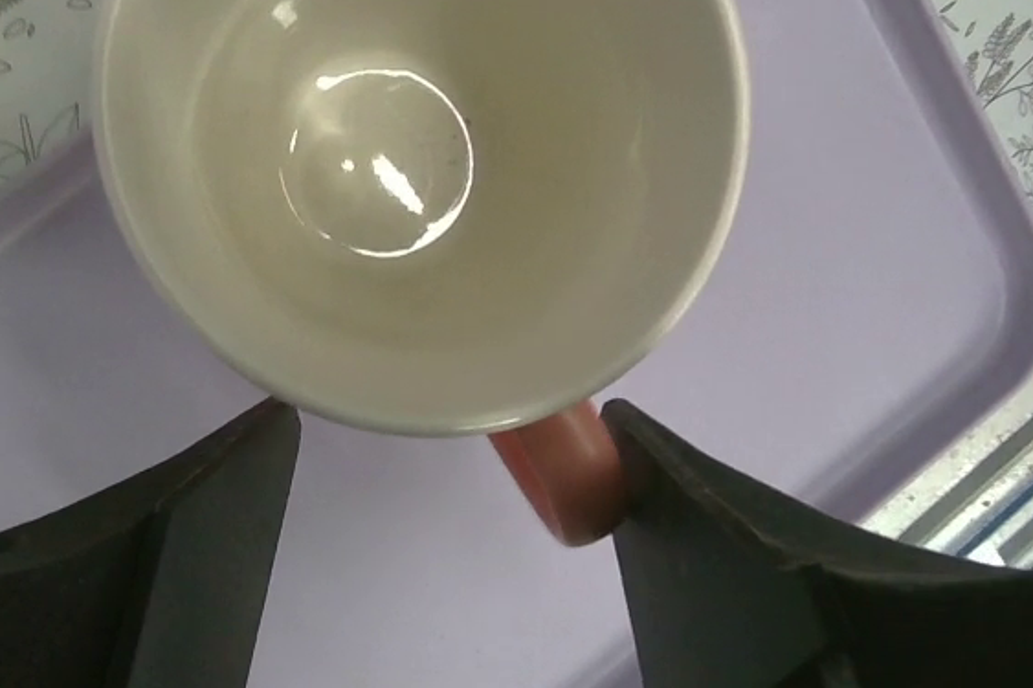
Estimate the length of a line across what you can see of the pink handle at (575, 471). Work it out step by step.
Actual size ≈ 1.8 cm
Edge pixels: (525, 497), (616, 451)
Apparent size = √((616 − 525)² + (497 − 451)²) = 102 px
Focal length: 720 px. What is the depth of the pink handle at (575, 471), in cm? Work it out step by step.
Depth = focal length × actual size ÷ apparent size = 720 × 1.8 ÷ 102 = 12.7 cm
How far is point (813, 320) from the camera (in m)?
0.22
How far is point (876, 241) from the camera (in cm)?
21.6
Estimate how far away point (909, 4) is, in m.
0.20
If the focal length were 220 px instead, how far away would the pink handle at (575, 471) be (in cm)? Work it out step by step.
Depth = focal length × actual size ÷ apparent size = 220 × 1.8 ÷ 102 = 3.9 cm
